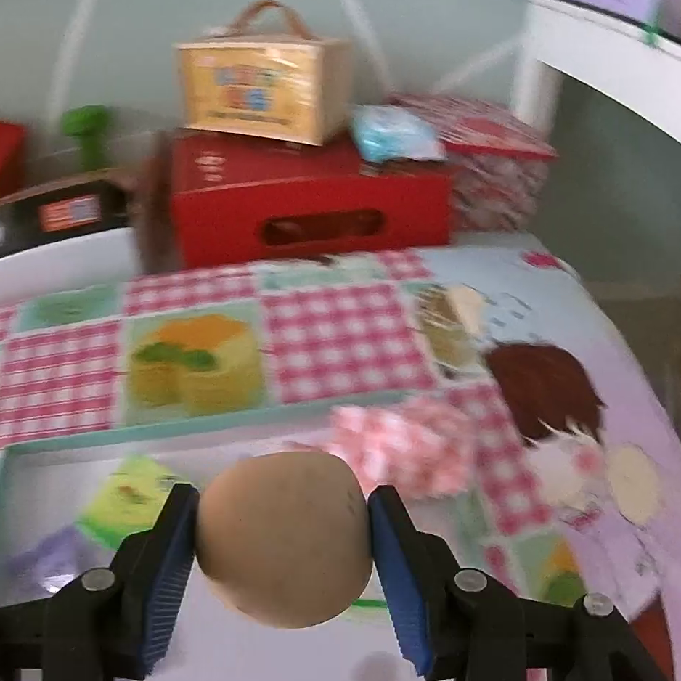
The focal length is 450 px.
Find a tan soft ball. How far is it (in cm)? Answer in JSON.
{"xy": [284, 542], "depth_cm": 10.2}
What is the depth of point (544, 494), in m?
0.26
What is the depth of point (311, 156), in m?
0.49
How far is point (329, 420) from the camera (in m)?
0.29
